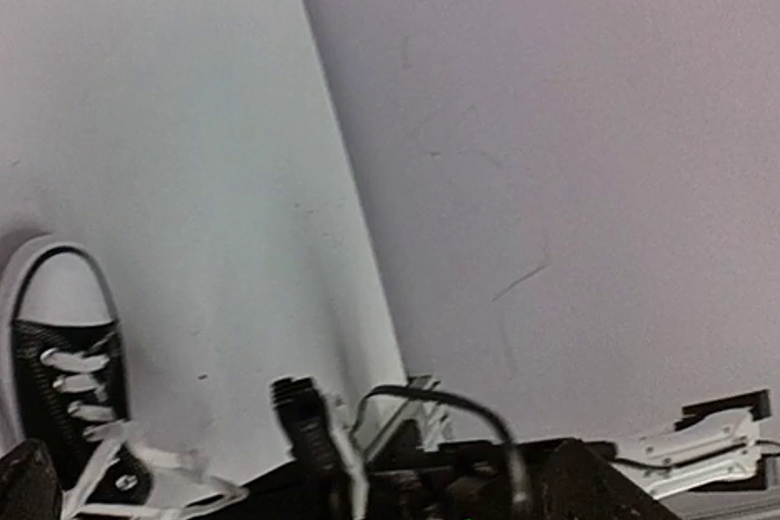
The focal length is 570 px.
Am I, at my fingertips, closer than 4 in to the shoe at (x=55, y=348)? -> No
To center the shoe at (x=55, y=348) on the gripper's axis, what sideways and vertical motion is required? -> 5.5 in left / 4.6 in down
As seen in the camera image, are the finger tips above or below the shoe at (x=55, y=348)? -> Below
